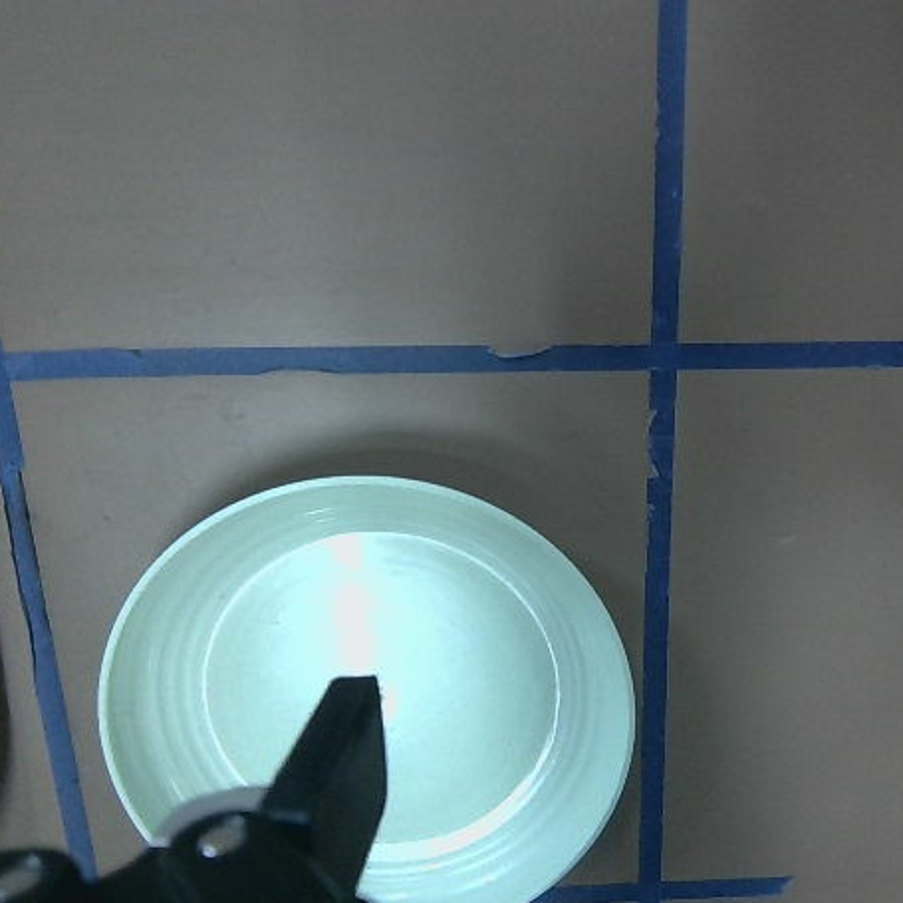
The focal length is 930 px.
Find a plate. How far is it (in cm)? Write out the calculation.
Location: (411, 584)
Endpoints: (129, 597), (619, 788)
Size in the image = √((619 − 129)² + (788 − 597)²) = 526 px
Real size ≈ 19.5 cm
Depth = focal length × real size ÷ size in the image = 930 × 19.5 ÷ 526 = 34.5 cm
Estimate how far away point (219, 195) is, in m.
0.32
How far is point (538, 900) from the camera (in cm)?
40.5
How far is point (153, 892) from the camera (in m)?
0.10
